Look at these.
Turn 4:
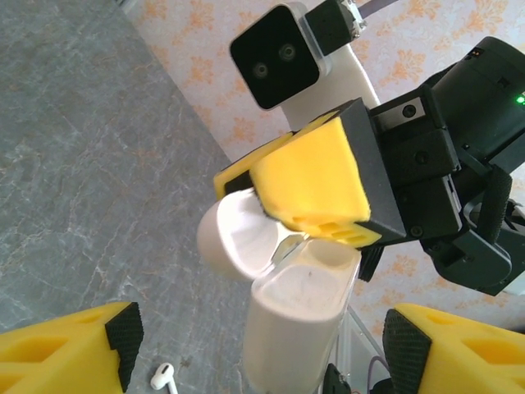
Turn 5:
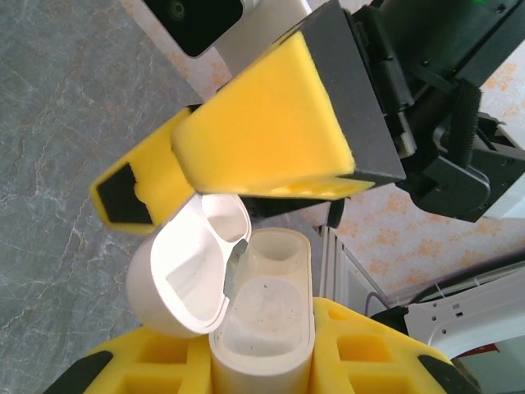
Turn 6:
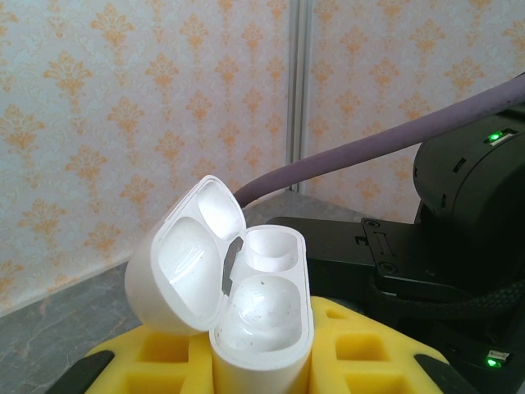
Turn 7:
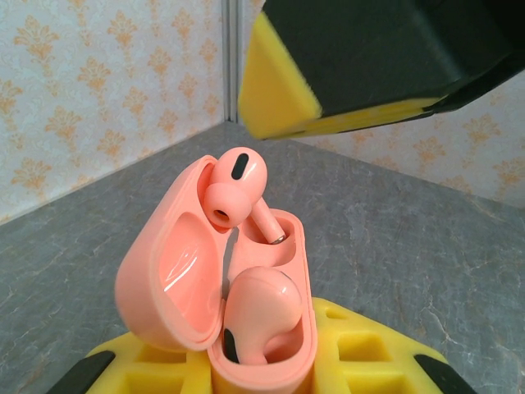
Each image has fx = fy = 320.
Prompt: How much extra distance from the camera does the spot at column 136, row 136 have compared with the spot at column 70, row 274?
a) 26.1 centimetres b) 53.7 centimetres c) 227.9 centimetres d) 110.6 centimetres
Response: a) 26.1 centimetres

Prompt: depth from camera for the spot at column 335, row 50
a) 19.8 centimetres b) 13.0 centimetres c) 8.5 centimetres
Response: c) 8.5 centimetres

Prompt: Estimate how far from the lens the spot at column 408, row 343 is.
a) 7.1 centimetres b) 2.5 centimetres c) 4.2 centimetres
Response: a) 7.1 centimetres

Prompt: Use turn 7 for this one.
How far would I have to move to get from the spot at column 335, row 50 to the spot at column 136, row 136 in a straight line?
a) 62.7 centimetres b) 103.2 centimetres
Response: a) 62.7 centimetres

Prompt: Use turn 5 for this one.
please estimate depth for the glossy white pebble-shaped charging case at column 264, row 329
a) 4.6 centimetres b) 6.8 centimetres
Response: b) 6.8 centimetres

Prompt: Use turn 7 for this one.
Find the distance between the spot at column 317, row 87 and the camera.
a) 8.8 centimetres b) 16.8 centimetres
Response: a) 8.8 centimetres

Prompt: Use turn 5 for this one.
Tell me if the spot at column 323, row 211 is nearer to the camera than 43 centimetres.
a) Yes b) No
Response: b) No

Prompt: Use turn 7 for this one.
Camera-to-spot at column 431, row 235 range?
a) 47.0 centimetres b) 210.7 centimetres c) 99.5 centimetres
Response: a) 47.0 centimetres

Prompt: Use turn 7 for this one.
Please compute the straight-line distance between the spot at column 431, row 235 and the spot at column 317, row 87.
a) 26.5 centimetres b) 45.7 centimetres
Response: b) 45.7 centimetres

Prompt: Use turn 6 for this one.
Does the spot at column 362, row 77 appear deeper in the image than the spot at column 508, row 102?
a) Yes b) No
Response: a) Yes

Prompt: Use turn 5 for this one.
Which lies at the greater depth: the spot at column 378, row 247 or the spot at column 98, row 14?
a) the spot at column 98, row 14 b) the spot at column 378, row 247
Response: b) the spot at column 378, row 247

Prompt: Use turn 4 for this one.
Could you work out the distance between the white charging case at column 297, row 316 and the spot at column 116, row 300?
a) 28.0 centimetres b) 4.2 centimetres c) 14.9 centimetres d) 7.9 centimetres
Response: a) 28.0 centimetres

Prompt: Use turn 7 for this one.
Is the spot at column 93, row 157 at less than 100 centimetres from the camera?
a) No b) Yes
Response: b) Yes

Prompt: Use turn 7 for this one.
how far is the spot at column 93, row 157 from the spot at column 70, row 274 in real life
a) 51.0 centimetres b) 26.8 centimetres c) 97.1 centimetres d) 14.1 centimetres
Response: b) 26.8 centimetres

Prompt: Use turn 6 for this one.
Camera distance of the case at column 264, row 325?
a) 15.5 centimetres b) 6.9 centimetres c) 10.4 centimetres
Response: b) 6.9 centimetres

